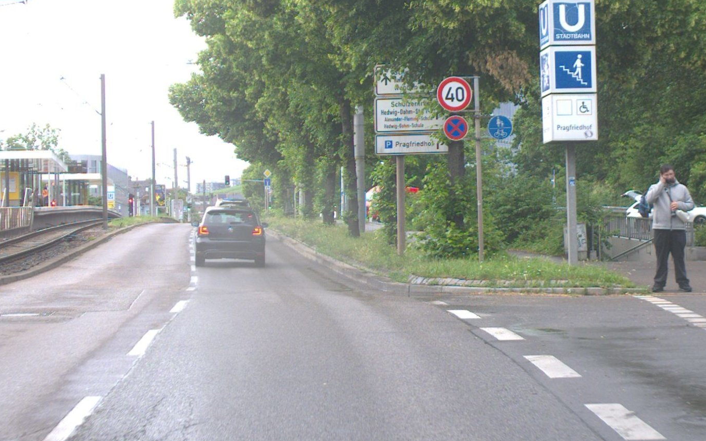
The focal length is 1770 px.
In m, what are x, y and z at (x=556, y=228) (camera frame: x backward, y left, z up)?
(-47.95, -5.51, -0.23)

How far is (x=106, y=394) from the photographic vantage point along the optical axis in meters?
12.7

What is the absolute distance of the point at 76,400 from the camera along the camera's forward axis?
1221cm

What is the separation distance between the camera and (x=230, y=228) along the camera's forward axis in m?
40.8

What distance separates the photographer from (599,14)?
87.6 ft

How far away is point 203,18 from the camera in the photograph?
53.6 meters

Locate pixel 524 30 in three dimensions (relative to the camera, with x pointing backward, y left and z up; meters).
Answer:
(-32.40, -3.12, 3.46)

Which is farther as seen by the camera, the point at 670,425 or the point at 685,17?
the point at 685,17

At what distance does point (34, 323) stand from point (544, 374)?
299 inches

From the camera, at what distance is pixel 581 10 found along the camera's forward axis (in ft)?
87.6

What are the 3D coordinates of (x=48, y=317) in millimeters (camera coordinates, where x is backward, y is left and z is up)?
(-20570, 3527, -1123)

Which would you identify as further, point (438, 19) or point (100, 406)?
point (438, 19)

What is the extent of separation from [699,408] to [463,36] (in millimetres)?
21026

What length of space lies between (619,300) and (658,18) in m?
9.70

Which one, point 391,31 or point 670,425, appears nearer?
point 670,425

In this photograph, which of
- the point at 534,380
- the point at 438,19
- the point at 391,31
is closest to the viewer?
the point at 534,380

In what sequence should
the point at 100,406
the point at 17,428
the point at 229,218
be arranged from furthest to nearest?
the point at 229,218
the point at 100,406
the point at 17,428

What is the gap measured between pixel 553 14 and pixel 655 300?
9843 millimetres

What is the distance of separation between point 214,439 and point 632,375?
4308 mm

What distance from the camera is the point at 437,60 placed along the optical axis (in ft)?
107

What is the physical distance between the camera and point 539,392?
12903mm

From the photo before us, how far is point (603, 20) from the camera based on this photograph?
87.7ft

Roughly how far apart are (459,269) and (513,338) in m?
11.1
